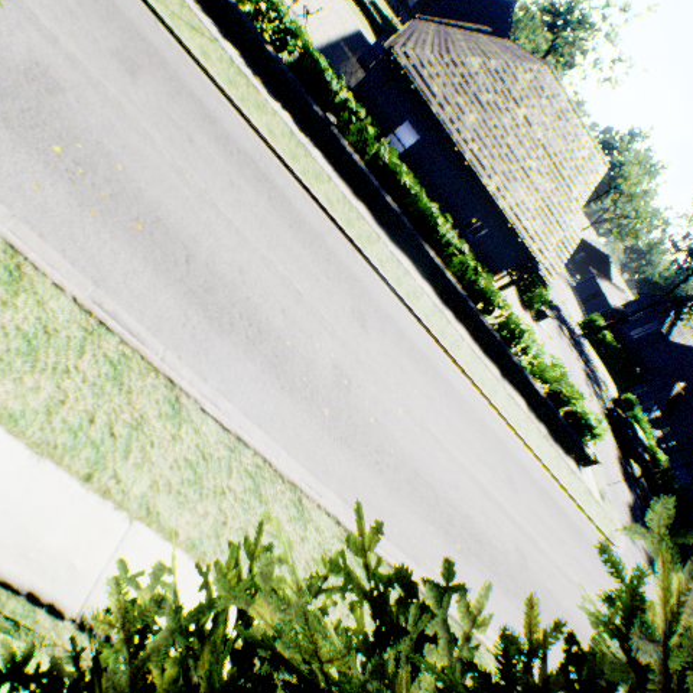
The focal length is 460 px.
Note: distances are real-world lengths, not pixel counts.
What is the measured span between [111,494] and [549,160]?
2188 cm

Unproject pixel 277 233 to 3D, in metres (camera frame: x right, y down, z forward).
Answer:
(-1.73, -2.84, 11.35)

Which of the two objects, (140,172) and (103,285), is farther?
(140,172)

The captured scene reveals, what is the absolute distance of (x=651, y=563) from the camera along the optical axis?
2619 centimetres

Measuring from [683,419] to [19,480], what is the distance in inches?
2348

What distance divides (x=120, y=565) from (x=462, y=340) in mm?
17003

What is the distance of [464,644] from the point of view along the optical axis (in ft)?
8.21

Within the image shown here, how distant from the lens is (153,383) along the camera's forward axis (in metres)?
6.49

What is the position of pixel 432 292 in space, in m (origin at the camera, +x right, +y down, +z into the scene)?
(3.36, -2.17, 18.43)

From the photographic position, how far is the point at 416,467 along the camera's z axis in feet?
37.4

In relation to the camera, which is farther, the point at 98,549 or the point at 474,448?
the point at 474,448

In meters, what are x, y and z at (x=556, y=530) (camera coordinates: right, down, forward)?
(7.39, 6.48, 17.01)

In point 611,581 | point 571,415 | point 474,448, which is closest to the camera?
point 474,448

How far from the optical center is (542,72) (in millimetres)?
20445

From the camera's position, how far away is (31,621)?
14.1 feet

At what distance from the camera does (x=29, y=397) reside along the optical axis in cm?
511

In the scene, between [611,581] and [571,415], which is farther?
[571,415]

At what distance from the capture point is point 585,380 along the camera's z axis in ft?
129

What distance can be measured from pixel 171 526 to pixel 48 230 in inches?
176

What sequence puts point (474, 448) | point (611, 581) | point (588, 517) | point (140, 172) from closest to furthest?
point (140, 172), point (474, 448), point (611, 581), point (588, 517)

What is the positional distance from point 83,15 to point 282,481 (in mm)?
10321

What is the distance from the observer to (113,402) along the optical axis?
5884mm

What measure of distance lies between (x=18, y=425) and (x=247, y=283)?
527cm
